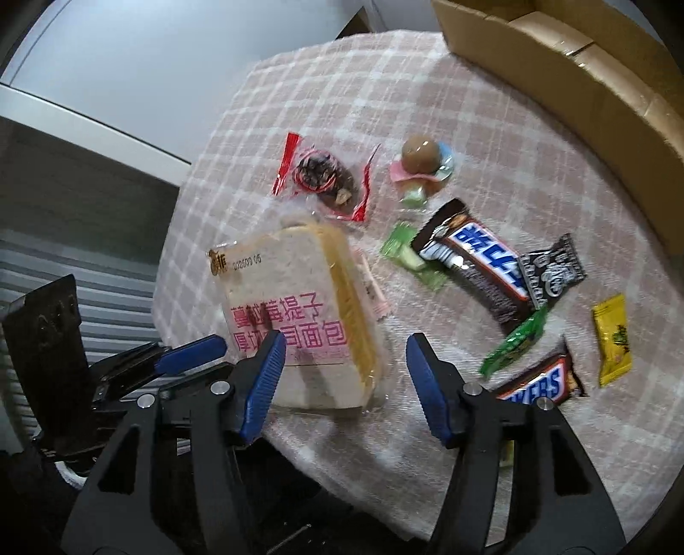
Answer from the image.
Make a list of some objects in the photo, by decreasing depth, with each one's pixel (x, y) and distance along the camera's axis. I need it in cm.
1. red clear snack packet: [339, 181], 17.0 cm
2. green candy wrapper: [397, 248], 15.9 cm
3. packaged bread slice: [303, 282], 12.2 cm
4. brown Snickers bar: [473, 253], 12.2 cm
5. black candy packet: [546, 274], 10.1 cm
6. green candy wrapper: [527, 333], 9.9 cm
7. brown Snickers bar: [554, 378], 8.7 cm

